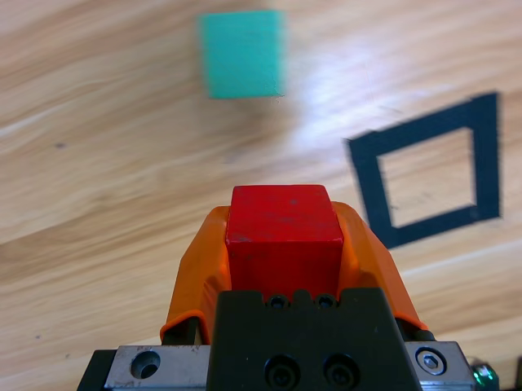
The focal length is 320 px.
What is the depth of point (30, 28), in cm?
19.1
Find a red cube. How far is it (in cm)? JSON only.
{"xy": [283, 230], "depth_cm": 11.3}
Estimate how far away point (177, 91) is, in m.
0.207
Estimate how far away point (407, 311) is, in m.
0.086
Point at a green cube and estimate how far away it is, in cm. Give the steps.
Pixel: (243, 53)
Edge pixels: (201, 56), (283, 52)
Span in pixels = sqrt((283 - 201)^2 + (56 - 52)^2) = 82 px
True span: about 4.1 cm
Depth = focal length * true span / span in pixels = 320 * 4.1 / 82 = 16.0 cm
